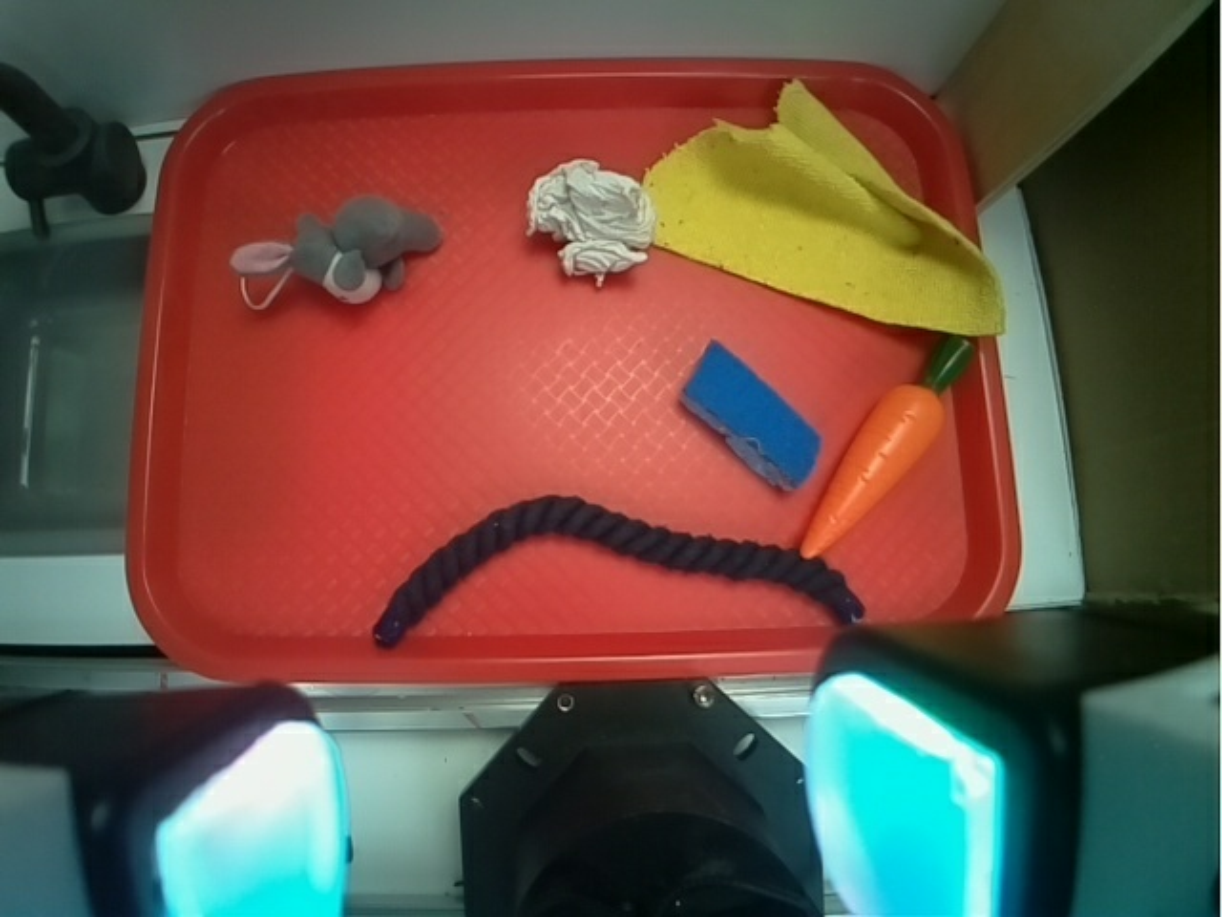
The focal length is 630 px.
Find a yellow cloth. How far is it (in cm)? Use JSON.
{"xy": [821, 211], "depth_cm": 30.5}
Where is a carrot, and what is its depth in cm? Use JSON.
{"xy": [879, 467], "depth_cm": 28.1}
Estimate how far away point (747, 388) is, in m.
0.29
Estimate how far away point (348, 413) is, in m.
0.29
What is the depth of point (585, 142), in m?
0.32
